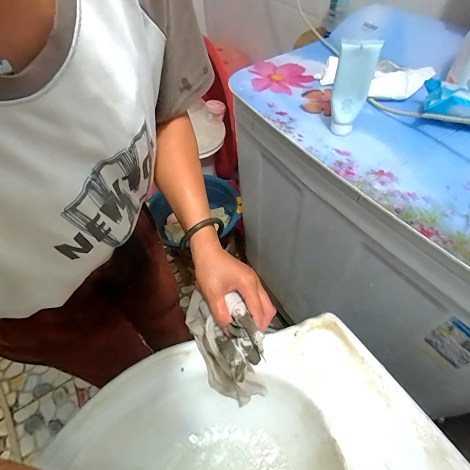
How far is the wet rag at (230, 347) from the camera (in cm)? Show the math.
Endpoints: (196, 289), (240, 406)
Actual size ≈ 17.7 cm
Size in pixels = √((240 − 196)² + (406 − 289)²) = 125 px
Focal length ≈ 290 px
Depth = focal length × actual size / size in pixels = 290 × 17.7 / 125 = 41.1 cm
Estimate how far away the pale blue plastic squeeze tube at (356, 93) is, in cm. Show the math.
Endpoints: (363, 40), (335, 134)
Actual size ≈ 16.4 cm
Size in pixels = √((363 − 335)² + (134 − 40)²) = 98 px
Depth = focal length × actual size / size in pixels = 290 × 16.4 / 98 = 48.5 cm
